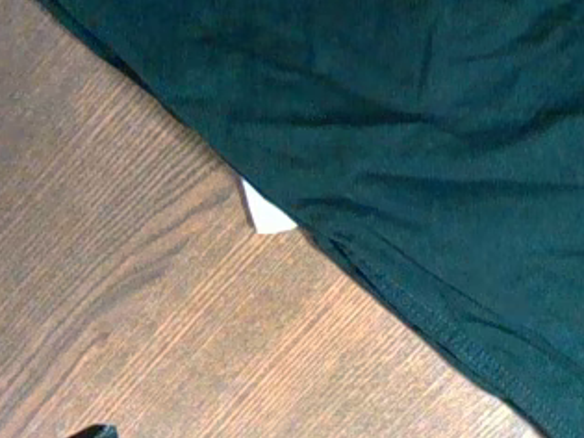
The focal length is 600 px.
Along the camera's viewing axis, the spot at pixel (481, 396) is 31.3 centimetres out.
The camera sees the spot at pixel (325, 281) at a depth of 31.3 centimetres.
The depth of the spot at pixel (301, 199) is 29.9 centimetres.
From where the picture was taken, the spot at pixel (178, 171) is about 31.4 centimetres away.
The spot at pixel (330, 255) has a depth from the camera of 30.5 centimetres.
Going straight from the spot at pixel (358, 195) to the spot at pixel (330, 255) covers 3.3 centimetres.
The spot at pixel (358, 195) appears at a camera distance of 29.7 centimetres.
